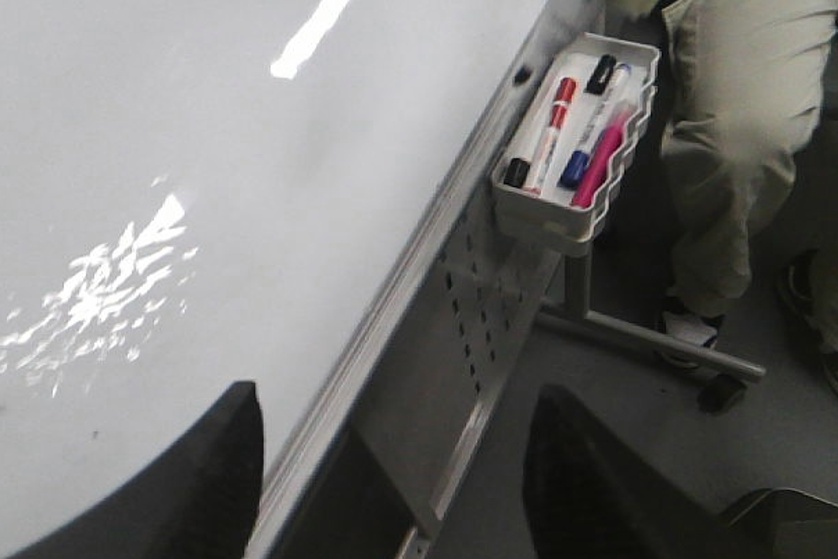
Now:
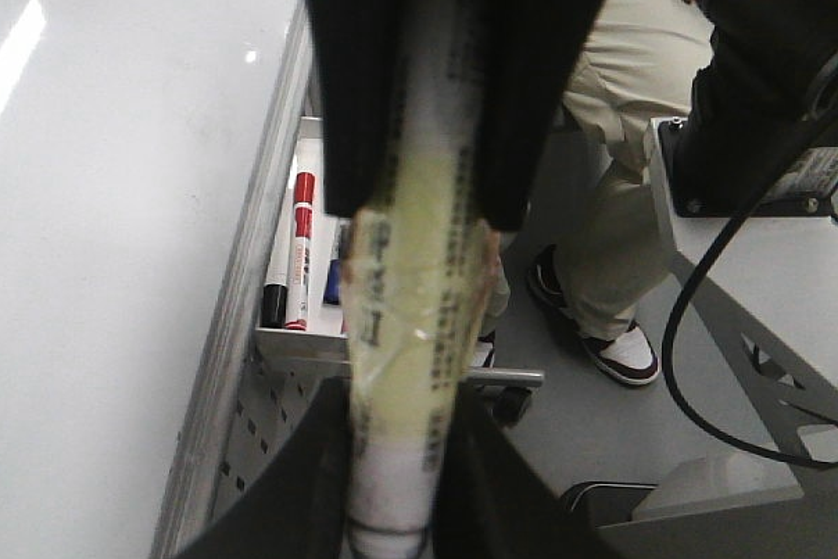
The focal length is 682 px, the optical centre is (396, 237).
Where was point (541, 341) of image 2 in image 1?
[773, 344]
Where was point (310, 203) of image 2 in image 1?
[567, 102]
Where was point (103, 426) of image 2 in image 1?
[399, 144]
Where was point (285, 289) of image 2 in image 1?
[528, 164]
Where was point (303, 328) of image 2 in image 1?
[536, 194]
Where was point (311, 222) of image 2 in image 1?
[564, 118]
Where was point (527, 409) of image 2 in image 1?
[737, 404]
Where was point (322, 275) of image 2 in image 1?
[563, 160]
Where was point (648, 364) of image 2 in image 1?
out of view
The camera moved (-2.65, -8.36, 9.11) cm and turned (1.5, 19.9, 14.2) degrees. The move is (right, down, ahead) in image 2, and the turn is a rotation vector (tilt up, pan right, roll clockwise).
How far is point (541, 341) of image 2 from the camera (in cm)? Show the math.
Match in image 1: (773, 344)
Lens distortion: small
Without the rotation = (773, 344) rotated by (-1.5, -19.9, -14.2) degrees = (521, 291)
Shift in y = 291 - 341 = -50 px
Pixels from centre = 291 - 237 = 54 px
Depth = (focal length * move down - pixels from centre * move ahead) / shift = (682 * (-8.36) - 54 * 9.11) / (-50) = (-5701.52 - 491.94) / (-50) = -6193.46 / (-50) = 123.9 cm
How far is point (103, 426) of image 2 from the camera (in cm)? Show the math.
Match in image 1: (399, 144)
Lens distortion: small
Without the rotation = (399, 144) rotated by (-1.5, -19.9, -14.2) degrees = (132, 189)
Shift in y = 189 - 426 = -237 px
Pixels from centre = 189 - 237 = -48 px
Depth = (focal length * move down - pixels from centre * move ahead) / shift = (682 * (-8.36) - (-48) * 9.11) / (-237) = (-5701.52 - (-437.28)) / (-237) = -5264.24 / (-237) = 22.2 cm
